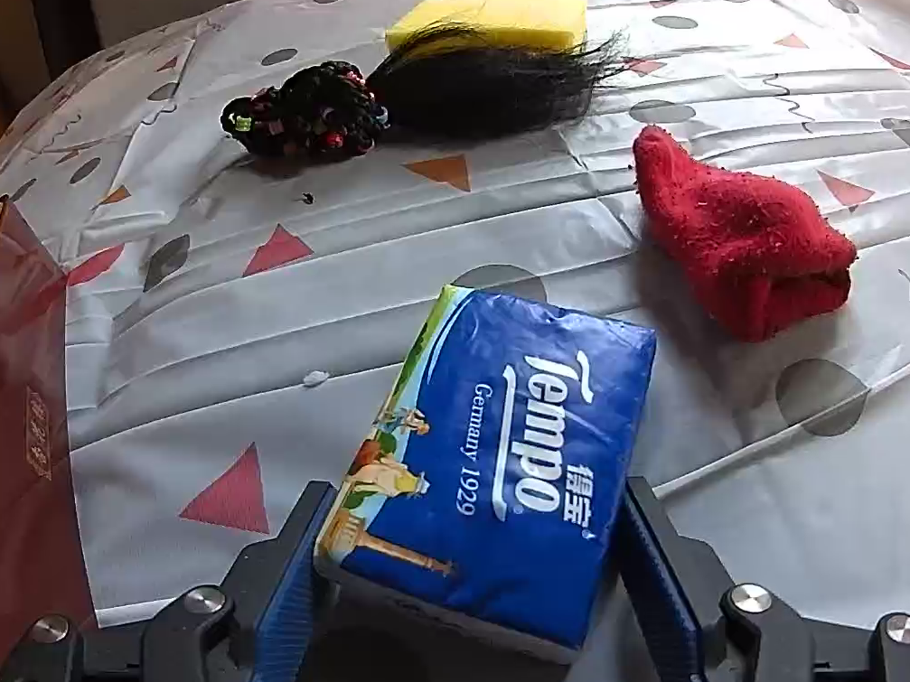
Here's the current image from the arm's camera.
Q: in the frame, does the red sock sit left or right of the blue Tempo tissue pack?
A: right
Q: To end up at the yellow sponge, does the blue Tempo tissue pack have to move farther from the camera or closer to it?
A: farther
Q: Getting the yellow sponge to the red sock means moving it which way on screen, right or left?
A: right
